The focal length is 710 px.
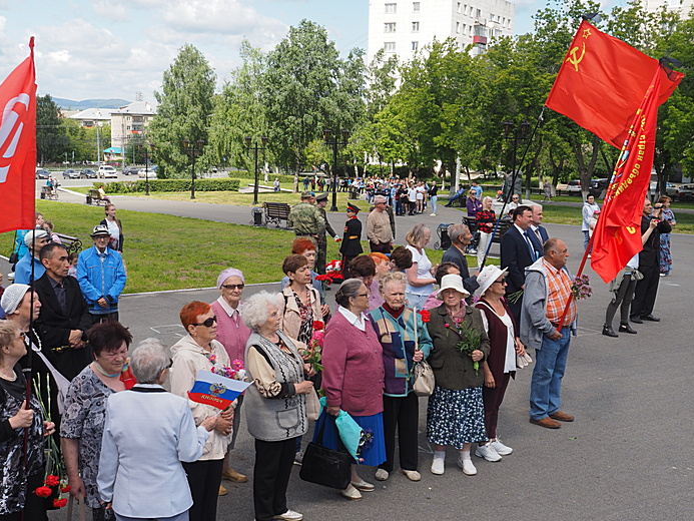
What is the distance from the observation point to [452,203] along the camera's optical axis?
47823mm

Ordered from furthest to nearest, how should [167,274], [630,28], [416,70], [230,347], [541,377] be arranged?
[416,70], [630,28], [167,274], [541,377], [230,347]

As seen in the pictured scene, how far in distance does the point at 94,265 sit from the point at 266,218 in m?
22.3

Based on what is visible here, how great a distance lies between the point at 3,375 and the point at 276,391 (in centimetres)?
186

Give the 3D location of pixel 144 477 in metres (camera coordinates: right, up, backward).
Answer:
(-1.13, -1.22, -3.93)

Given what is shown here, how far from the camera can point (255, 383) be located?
5239 mm

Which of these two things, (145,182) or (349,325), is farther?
(145,182)

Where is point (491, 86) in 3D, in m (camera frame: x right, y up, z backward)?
(9.58, 11.56, -47.10)

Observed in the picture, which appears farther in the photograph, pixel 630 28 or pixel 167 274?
pixel 630 28

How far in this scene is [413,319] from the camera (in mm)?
6401

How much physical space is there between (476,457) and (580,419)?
1797 mm

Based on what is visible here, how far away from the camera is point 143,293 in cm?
1488

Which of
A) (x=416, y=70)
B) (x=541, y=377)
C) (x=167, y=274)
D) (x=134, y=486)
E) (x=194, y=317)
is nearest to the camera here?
(x=134, y=486)

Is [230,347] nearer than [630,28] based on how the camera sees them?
Yes

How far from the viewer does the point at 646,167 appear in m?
7.64

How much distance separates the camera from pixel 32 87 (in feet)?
16.0

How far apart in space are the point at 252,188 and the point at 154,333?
2371 inches

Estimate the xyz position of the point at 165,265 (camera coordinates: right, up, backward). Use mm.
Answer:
(-4767, -118, -18440)

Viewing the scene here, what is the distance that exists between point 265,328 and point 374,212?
722 cm

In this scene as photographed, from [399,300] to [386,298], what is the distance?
0.42ft

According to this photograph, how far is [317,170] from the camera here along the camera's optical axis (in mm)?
75039

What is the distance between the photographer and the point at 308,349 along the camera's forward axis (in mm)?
6145

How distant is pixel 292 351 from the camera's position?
5.46 metres
